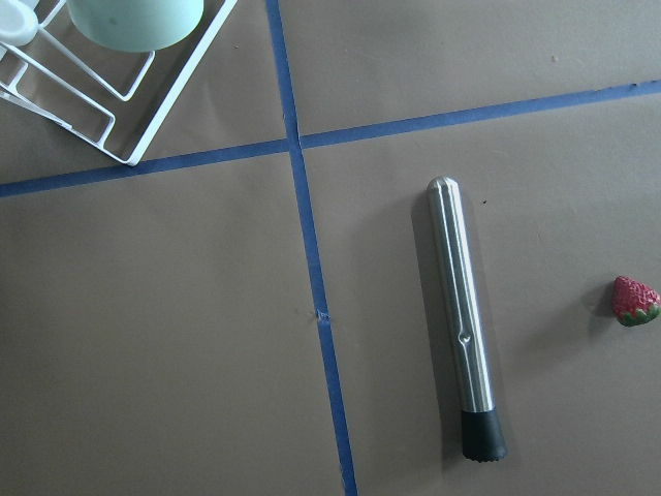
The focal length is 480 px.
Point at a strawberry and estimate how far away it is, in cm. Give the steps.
Pixel: (636, 302)
Edges: (636, 281), (636, 324)
Size in pixels = 324 - 281 = 43 px
Actual size ≈ 3.2 cm
Depth = focal length · actual size / size in pixels = 480 · 3.2 / 43 = 35.7 cm
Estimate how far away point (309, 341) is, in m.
0.366
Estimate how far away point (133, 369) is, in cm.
36.4
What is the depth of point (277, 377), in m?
0.365
